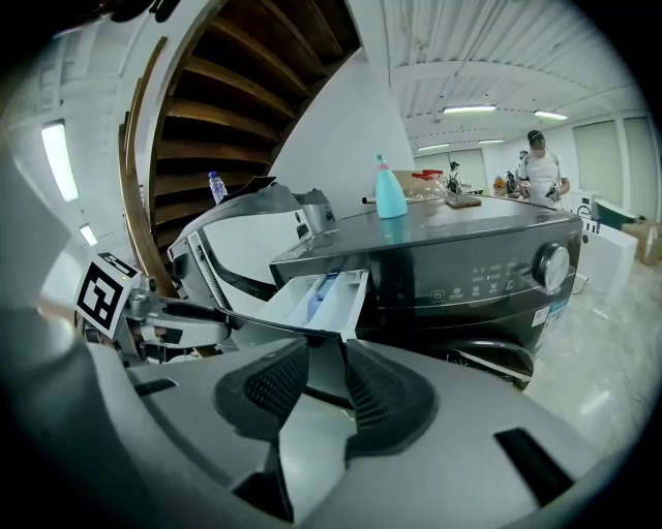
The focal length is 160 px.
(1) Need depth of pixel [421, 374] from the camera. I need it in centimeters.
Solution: That's 5.5 cm.
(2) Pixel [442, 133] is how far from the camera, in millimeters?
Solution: About 2836 mm from the camera.
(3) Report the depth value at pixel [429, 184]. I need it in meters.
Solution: Estimated at 0.762 m.
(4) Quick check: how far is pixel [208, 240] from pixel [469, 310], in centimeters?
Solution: It comes to 72.5 cm.
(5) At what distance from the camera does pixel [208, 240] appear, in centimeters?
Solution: 47.8 cm or so.
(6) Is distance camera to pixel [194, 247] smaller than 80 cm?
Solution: yes
